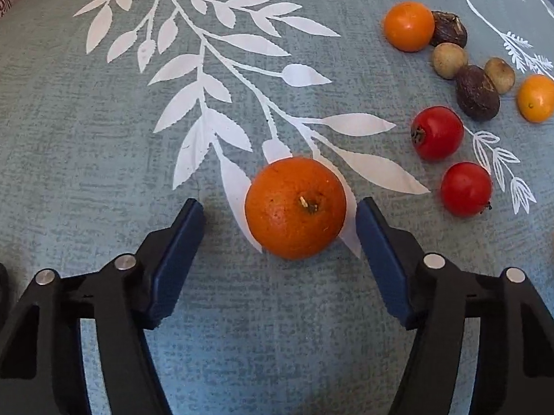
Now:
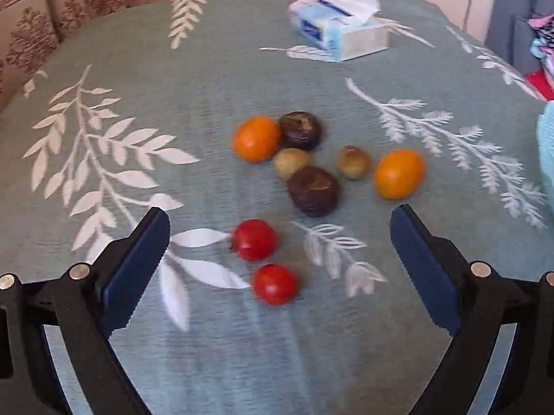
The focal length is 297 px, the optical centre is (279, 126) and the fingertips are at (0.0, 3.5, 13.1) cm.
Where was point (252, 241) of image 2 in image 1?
[443, 131]
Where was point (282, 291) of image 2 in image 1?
[482, 196]
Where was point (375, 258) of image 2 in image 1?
[527, 176]
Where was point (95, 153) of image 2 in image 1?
[187, 12]
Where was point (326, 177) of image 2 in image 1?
[489, 81]
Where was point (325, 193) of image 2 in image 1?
[493, 95]
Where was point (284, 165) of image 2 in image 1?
[450, 58]
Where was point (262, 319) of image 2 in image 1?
[444, 235]
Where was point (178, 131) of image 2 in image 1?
[303, 2]
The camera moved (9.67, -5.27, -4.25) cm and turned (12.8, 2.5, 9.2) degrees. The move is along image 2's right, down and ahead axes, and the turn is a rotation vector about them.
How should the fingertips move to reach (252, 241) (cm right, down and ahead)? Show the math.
Match in image 1: (443, 131)
Lens distortion: too large to triangulate
Depth by eye: about 17.6 cm
Right of the camera: about -1.7 cm
Down from the camera: about 7.2 cm
From the fingertips = (right, down, depth) - fingertips = (-1.7, 7.2, 17.6) - (0.0, 3.5, 13.1) = (-1.7, 3.7, 4.5) cm
Would closing now pinch that exact spot? no
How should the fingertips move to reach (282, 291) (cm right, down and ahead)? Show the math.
Match in image 1: (482, 196)
Lens distortion: too large to triangulate
Depth by eye: about 15.4 cm
Right of the camera: about 0.2 cm
Down from the camera: about 9.6 cm
From the fingertips = (right, down, depth) - fingertips = (0.2, 9.6, 15.4) - (0.0, 3.5, 13.1) = (0.2, 6.1, 2.3) cm
Would closing now pinch that exact spot? no
